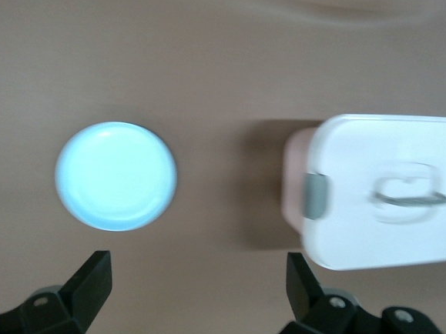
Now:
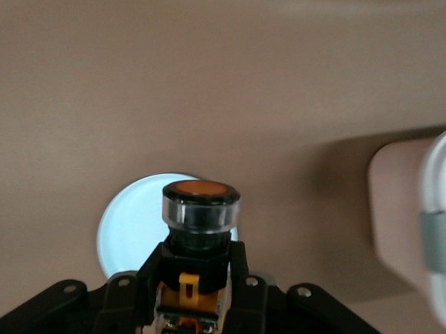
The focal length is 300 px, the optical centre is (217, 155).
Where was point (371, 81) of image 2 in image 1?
[300, 76]
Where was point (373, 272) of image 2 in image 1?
[279, 228]
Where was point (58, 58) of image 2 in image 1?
[42, 10]
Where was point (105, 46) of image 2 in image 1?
[84, 8]
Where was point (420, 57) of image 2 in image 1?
[340, 64]
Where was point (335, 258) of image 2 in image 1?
[250, 212]
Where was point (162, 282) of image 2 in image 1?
on the gripper
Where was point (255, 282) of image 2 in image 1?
on the gripper
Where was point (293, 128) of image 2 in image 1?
[232, 103]
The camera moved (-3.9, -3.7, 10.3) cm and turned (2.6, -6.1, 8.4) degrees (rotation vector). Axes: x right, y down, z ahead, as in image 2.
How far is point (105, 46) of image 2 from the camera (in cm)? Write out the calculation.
Same point in image 1: (84, 8)
Lens distortion: small
Corrected for the turn = (84, 8) rotated by (-2.6, 6.1, -8.4) degrees = (105, 48)
Shift in y = 48 − 46 = 2 px, too small to triangulate
Depth ≈ 39.9 cm
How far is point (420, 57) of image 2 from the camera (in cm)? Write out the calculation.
Same point in image 1: (340, 64)
Lens distortion: small
Corrected for the turn = (340, 64) rotated by (-2.6, 6.1, -8.4) degrees = (362, 55)
Shift in x = 362 − 420 = -58 px
Pixels from centre = 362 − 217 = 145 px
Depth = (focal length × move right − pixels from centre × move ahead) / shift = (300 × (-3.9) − 145 × 10.3) / (-58) = (-1170 − 1493.5) / (-58) = -2663.5 / (-58) = 45.9 cm
